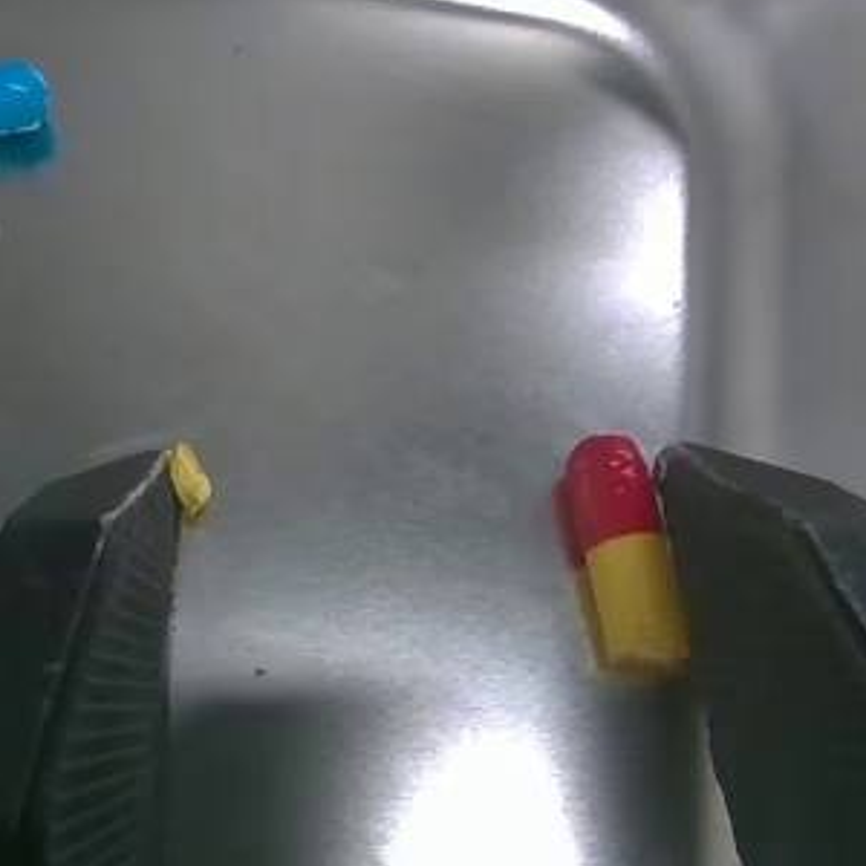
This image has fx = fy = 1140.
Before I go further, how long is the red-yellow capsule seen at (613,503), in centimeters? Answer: ~2.1 centimetres
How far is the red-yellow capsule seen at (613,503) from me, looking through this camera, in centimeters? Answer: ~10.2 centimetres
